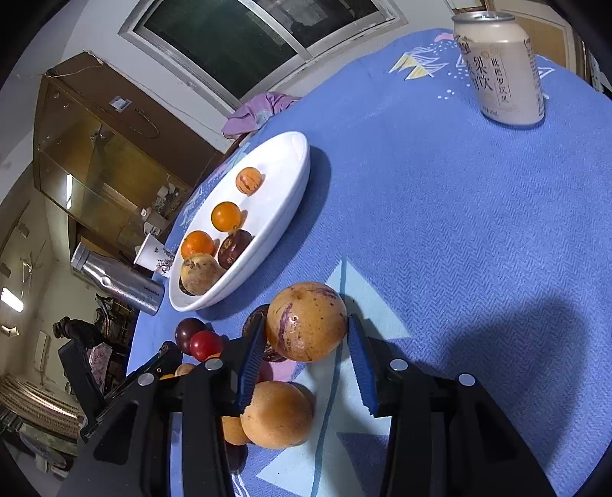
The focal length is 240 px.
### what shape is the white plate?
oval

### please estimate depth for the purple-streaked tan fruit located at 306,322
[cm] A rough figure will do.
10cm.

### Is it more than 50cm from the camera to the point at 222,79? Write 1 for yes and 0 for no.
1

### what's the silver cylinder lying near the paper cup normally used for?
holding drinks

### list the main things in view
A gripper holding a round tan fruit, more fruit on a white plate and on a blue patterned cloth, a drink can, a paper cup, a metal tumbler, a purple cloth, a cabinet and a window.

